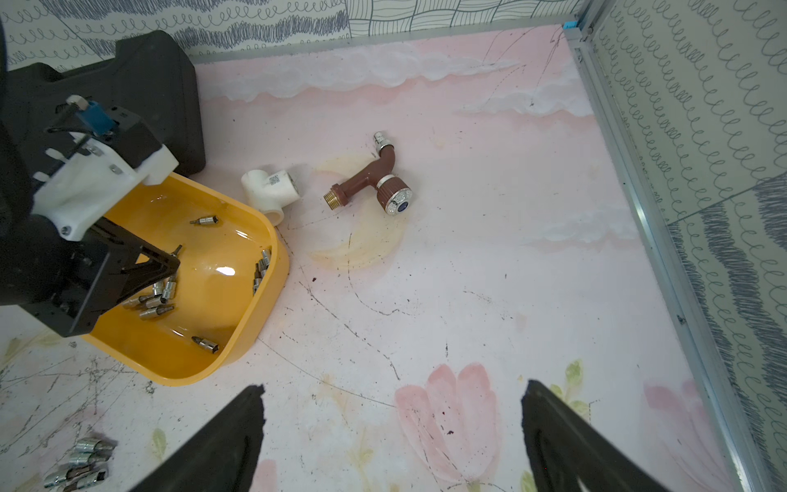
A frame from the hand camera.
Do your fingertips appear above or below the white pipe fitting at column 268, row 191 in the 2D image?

In the 2D image, the fingertips are below the white pipe fitting at column 268, row 191.

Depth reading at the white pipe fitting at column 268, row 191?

The white pipe fitting at column 268, row 191 sits about 322 mm away.

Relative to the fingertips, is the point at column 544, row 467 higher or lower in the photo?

The point at column 544, row 467 is lower in the photo.

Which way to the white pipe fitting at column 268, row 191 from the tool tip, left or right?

Confirmed: left.

